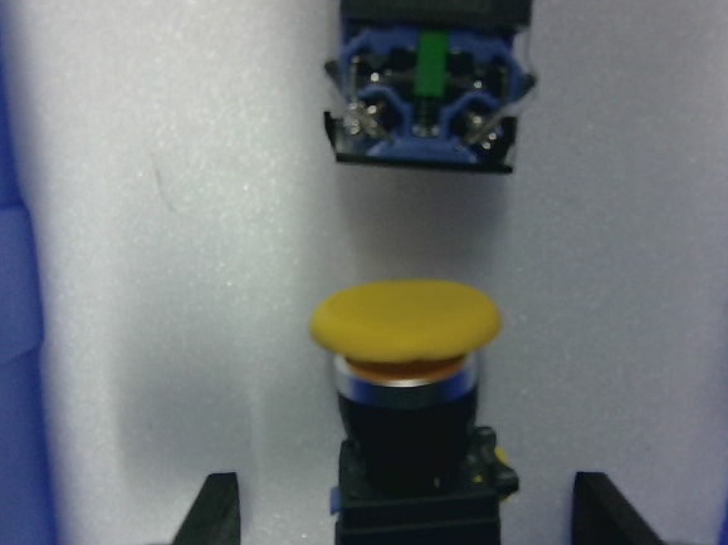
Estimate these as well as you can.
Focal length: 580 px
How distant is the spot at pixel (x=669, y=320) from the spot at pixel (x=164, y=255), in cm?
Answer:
12.2 centimeters
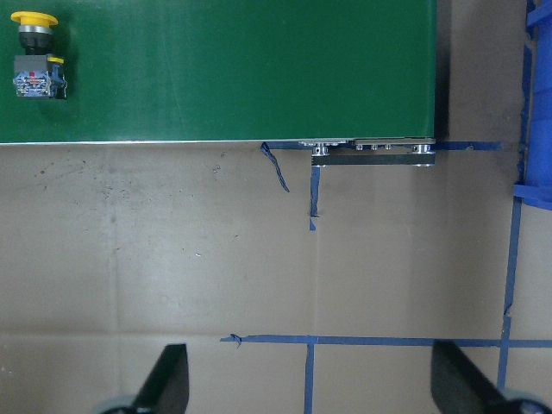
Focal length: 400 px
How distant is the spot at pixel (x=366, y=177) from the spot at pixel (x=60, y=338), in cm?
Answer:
43.4 centimeters
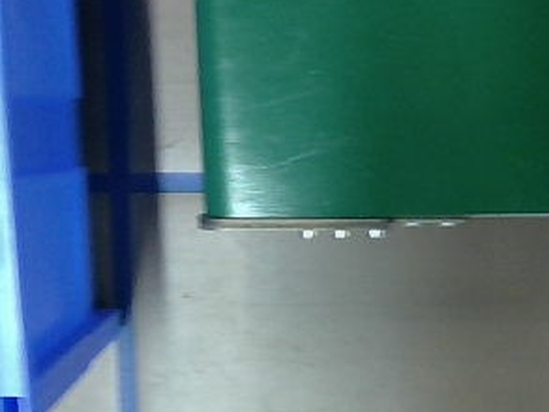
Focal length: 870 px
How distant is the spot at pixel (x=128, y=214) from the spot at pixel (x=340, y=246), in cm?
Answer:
10.7 centimeters
